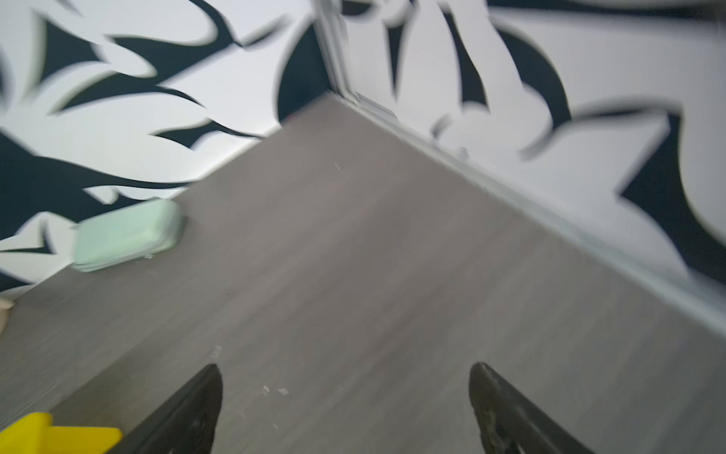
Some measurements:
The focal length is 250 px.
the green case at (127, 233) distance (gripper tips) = 41 centimetres
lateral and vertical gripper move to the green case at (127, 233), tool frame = left by 31 centimetres; down by 8 centimetres
